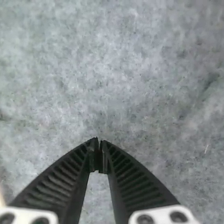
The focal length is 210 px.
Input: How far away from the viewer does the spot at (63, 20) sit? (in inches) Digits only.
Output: 4.7
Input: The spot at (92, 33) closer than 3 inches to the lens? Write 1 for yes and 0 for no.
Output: 0
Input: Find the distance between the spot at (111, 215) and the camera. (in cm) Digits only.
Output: 13.1
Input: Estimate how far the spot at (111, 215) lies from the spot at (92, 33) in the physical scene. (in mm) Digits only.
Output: 110
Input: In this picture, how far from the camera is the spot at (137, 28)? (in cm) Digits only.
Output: 12.0
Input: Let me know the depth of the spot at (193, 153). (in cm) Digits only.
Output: 12.6
